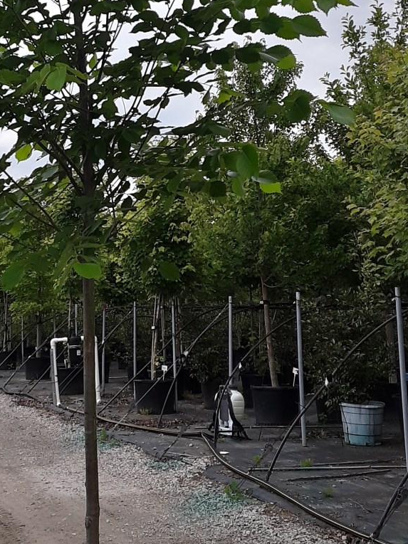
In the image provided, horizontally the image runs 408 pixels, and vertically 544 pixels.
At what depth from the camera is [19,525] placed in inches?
323

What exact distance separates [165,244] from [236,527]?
7466 millimetres

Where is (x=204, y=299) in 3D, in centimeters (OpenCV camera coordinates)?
(-1, 51, 1742)

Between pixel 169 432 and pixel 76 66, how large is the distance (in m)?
10.4

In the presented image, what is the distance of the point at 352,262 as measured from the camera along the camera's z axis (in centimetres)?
1510

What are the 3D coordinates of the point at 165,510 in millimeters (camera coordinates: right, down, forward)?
(-385, 2252, 8739)

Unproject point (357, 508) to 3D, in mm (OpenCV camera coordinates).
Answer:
(1359, 2091, 8357)

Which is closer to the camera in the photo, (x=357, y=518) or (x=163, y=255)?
(x=357, y=518)

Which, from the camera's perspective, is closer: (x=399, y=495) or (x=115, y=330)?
(x=399, y=495)

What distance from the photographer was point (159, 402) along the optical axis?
15511 mm

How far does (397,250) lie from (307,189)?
4323 millimetres

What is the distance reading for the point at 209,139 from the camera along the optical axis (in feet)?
10.6

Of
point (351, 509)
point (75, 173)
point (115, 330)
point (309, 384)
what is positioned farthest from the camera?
point (115, 330)

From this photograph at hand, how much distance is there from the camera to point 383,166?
8.48 m

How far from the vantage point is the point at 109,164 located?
3.37m

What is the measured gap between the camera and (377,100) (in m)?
13.8

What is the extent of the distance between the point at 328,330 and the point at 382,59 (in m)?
4.62

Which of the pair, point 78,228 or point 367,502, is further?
point 367,502

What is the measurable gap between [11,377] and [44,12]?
19321mm

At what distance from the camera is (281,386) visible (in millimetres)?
14735

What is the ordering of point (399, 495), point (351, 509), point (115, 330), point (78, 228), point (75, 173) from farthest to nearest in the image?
point (115, 330), point (351, 509), point (399, 495), point (75, 173), point (78, 228)

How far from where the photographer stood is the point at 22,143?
334 centimetres

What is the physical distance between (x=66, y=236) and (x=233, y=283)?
11958 mm
